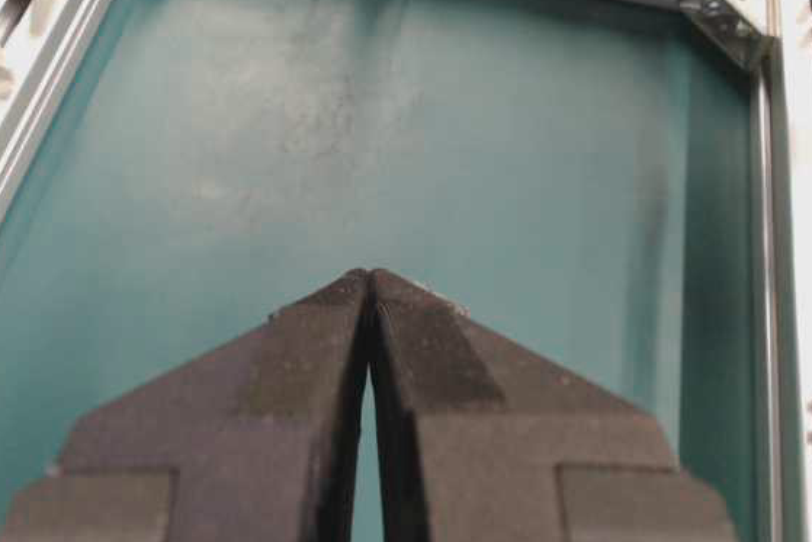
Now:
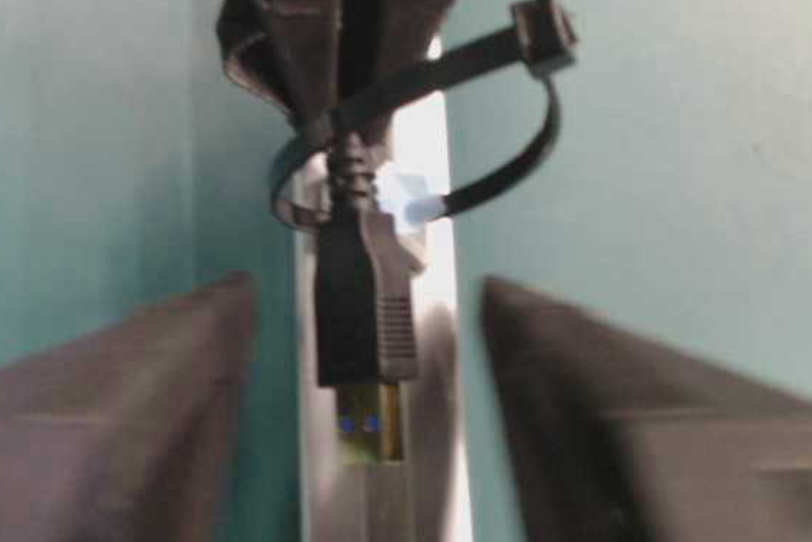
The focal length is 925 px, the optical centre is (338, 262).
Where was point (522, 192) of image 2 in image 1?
out of view
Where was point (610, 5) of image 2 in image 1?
out of view
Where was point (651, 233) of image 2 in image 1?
out of view
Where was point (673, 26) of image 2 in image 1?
out of view
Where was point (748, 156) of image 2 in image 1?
out of view
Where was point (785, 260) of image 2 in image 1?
out of view
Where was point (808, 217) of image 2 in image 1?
out of view
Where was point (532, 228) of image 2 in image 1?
out of view
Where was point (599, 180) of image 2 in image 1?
out of view
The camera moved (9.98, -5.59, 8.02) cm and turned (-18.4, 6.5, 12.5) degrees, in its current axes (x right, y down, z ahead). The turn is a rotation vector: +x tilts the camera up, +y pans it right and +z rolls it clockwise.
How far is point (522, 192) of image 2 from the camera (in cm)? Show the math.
Match in image 1: out of view, so can't triangulate
Depth by eye ≈ 21.0 cm
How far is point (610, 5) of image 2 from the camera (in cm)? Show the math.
Match in image 1: out of view, so can't triangulate
Depth by eye ≈ 22.3 cm
